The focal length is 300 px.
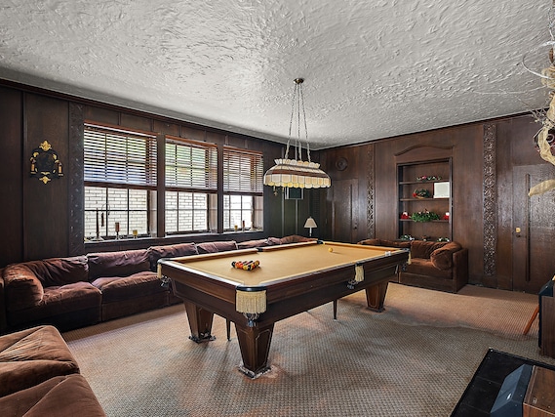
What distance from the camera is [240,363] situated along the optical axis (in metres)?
2.70

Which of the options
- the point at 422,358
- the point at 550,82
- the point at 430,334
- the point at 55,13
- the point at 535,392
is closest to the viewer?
the point at 535,392

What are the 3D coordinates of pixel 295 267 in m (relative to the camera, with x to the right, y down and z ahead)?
(0.17, 0.57, 2.96)

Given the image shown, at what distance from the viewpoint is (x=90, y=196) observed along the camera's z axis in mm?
4403

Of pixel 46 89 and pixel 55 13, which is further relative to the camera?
pixel 46 89

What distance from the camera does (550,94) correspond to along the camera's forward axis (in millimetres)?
2000

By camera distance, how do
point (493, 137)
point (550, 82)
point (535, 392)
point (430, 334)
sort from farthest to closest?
point (493, 137)
point (430, 334)
point (550, 82)
point (535, 392)

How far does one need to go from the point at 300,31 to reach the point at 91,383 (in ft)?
11.3

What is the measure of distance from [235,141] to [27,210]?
3653 millimetres

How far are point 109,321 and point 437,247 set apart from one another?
18.3 feet

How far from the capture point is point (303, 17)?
2448mm

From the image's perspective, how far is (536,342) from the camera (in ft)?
10.6

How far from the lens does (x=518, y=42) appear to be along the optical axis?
113 inches

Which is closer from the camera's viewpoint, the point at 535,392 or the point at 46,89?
the point at 535,392

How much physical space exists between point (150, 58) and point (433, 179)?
5.44 metres

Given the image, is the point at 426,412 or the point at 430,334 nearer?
the point at 426,412

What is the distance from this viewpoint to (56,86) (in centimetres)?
375

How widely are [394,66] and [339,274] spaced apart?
7.70 feet

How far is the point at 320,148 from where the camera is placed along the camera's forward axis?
7.92 metres

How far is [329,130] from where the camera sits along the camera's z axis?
6053 millimetres

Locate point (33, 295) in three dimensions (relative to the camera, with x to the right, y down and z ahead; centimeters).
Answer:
(-257, 92, 305)

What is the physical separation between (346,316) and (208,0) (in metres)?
3.69

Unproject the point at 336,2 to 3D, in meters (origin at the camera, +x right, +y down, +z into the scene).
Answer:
(0.44, -1.55, 2.28)
